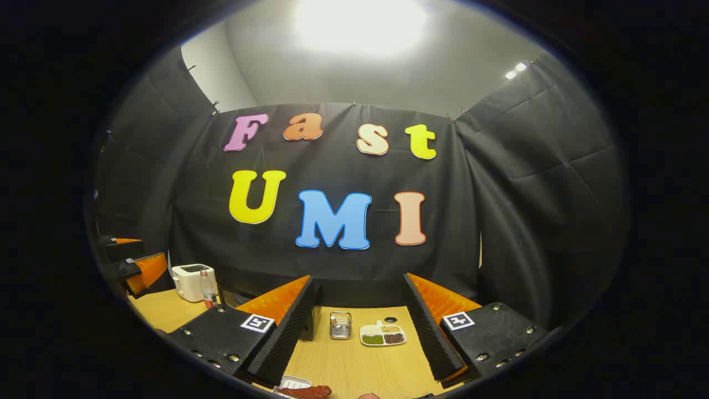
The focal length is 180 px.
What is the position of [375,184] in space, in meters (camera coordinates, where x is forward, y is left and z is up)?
(0.852, -0.095, 0.104)

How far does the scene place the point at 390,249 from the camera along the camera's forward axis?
2.563 ft

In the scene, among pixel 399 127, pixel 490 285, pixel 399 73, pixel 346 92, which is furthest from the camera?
pixel 346 92

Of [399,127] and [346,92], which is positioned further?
[346,92]

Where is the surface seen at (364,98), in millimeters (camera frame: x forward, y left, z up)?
(1946, -117, 1570)

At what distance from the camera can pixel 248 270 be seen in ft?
2.339

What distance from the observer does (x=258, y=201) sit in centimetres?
79.2

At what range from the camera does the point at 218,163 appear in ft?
2.661

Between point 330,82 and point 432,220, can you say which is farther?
point 330,82

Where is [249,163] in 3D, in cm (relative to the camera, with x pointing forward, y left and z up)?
(83.5, 59.0, 25.2)

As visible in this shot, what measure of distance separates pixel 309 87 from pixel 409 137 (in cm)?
178.6

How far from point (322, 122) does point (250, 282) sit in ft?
3.562

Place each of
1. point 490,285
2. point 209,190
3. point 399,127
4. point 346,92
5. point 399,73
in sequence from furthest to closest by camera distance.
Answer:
point 346,92 > point 399,73 > point 399,127 > point 209,190 > point 490,285

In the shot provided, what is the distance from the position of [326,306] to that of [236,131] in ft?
4.188

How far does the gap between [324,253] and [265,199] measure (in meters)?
0.415

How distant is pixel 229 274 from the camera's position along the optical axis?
0.690 metres

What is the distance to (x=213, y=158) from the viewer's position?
0.814m

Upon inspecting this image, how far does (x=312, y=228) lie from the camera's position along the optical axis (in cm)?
78.5

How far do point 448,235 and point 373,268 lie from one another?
0.414m

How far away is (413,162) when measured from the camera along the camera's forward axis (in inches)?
35.26

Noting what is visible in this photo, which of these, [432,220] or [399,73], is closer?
[432,220]

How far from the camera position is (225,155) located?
830 millimetres

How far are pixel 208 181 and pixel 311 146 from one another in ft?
2.213
